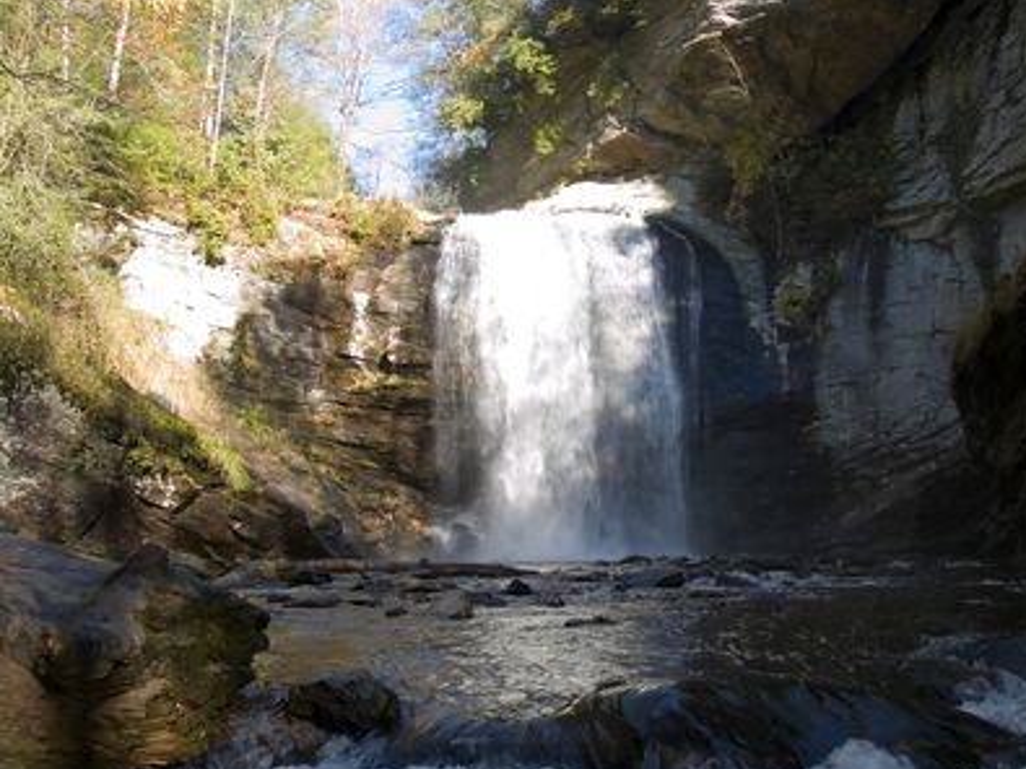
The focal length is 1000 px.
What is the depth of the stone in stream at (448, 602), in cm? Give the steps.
Endpoints: (428, 608), (475, 608)
Actual size ≈ 35.4 cm
Size in the image = 475 − 428 = 47 px
Distance from the camera = focal length × actual size / size in the image = 1000 × 35.4 / 47 = 753.2 cm
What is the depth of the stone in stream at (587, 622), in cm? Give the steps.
Endpoints: (563, 623), (617, 620)
Actual size ≈ 36.9 cm
Size in the image = √((617 − 563)² + (623 − 620)²) = 54 px
Distance from the camera = focal length × actual size / size in the image = 1000 × 36.9 / 54 = 683.3 cm
